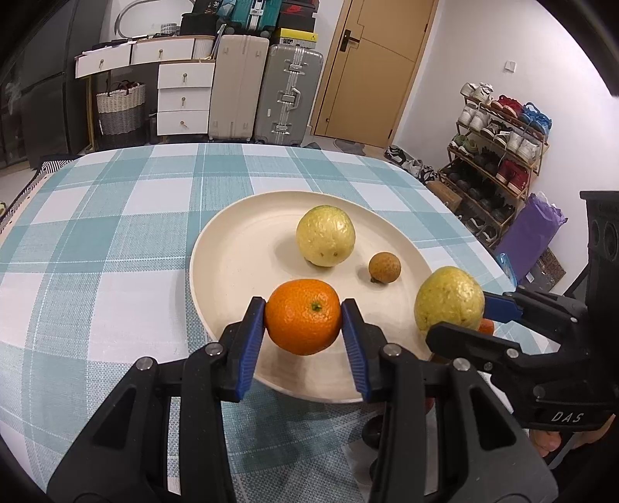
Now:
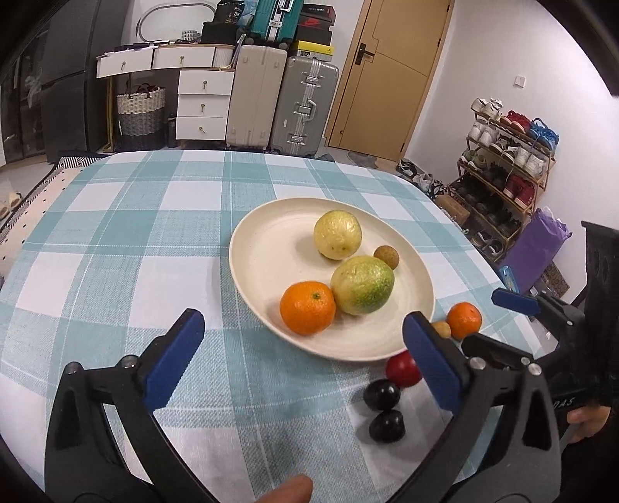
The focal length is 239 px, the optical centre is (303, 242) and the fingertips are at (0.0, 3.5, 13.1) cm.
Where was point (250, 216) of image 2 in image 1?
[221, 215]
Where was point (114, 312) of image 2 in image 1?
[73, 343]
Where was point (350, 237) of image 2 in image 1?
[342, 239]
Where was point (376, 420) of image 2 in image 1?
[376, 459]
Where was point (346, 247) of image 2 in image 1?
[339, 251]
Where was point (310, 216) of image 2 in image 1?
[292, 213]
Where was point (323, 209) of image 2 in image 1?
[308, 204]
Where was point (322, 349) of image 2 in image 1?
[312, 384]
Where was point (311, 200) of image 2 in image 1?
[293, 193]
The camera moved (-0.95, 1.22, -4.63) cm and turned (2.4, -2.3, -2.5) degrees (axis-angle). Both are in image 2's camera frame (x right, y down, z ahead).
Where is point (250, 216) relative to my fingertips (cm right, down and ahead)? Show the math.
Match in image 1: (221, 215)
Lens distortion: too large to triangulate
Depth ≈ 26.3 cm
Right of the camera ≈ -5.9 cm
Down from the camera ≈ -3.0 cm
From the fingertips = (right, down, depth) − fingertips = (-5.9, -3.0, 26.3) − (0.0, 3.5, 13.1) = (-5.9, -6.5, 13.2) cm
Between the fingers? no
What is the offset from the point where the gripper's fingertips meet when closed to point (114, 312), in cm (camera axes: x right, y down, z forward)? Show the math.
Match in image 1: (73, 343)
Lens distortion: too large to triangulate
Depth ≈ 15.5 cm
Right of the camera ≈ -16.7 cm
Down from the camera ≈ 6.3 cm
From the fingertips = (right, down, depth) − fingertips = (-16.7, 6.3, 15.5) − (0.0, 3.5, 13.1) = (-16.7, 2.8, 2.4) cm
Between the fingers? no
